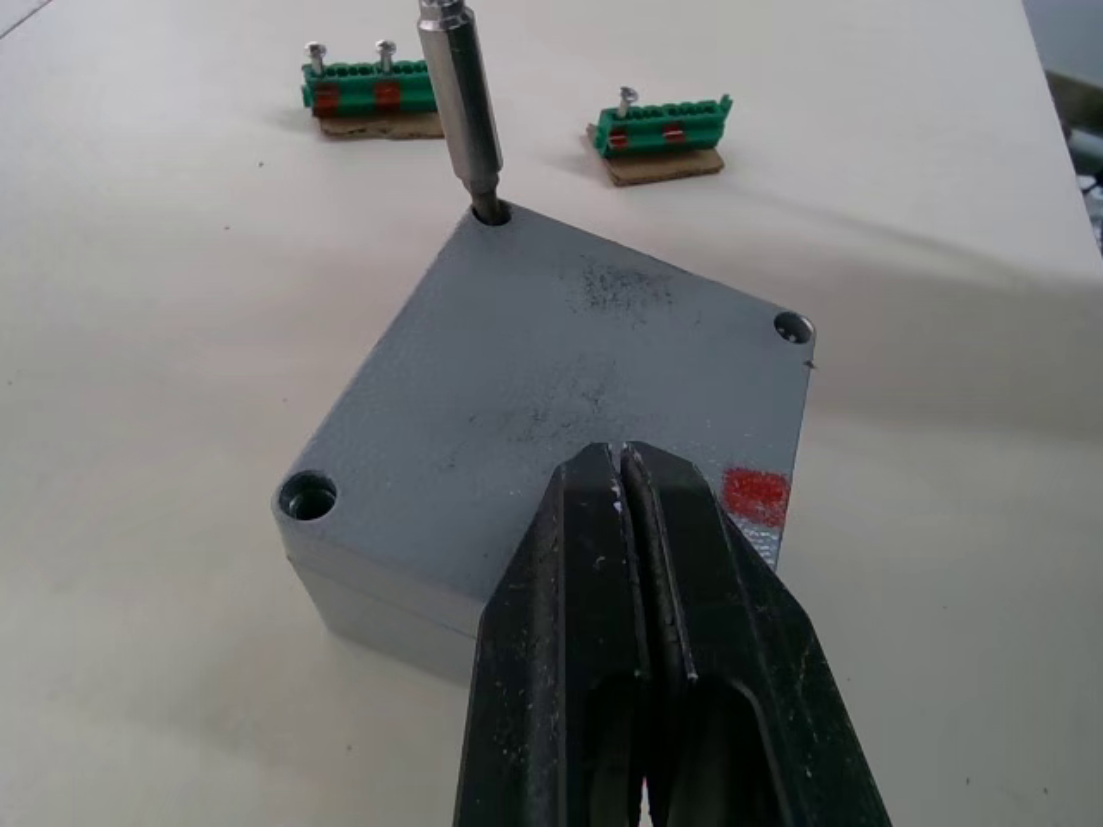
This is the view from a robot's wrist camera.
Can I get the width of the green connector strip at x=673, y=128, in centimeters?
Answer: 1.3 cm.
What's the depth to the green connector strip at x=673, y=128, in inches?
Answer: 8.4 in.
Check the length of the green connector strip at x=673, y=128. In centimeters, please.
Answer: 4.3 cm.
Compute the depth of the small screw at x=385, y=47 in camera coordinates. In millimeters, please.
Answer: 198 mm.
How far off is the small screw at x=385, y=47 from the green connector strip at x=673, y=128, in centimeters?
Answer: 9.1 cm.
